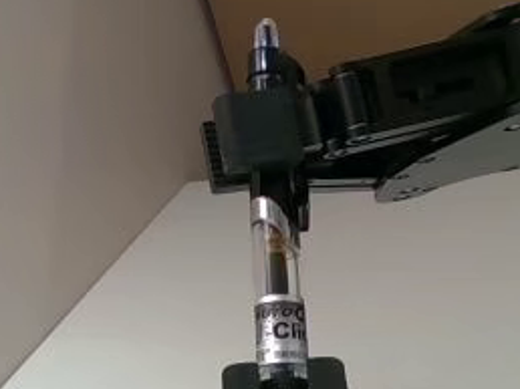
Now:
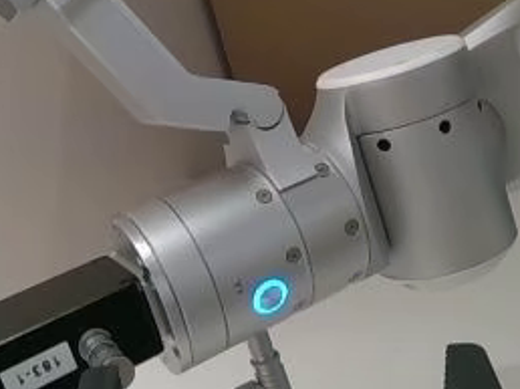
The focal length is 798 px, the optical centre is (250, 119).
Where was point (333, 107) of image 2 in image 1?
moved
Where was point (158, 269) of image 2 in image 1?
moved
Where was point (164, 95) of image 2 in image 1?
moved
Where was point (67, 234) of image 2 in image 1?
[67, 238]
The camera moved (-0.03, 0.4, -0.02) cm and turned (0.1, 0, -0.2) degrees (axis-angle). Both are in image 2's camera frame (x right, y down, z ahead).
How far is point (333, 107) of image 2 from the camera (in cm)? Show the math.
Same point in image 1: it moved, so can't triangulate
Depth by eye: about 28.7 cm
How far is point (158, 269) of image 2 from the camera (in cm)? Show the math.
Same point in image 1: it moved, so can't triangulate
Depth by eye: about 24.7 cm
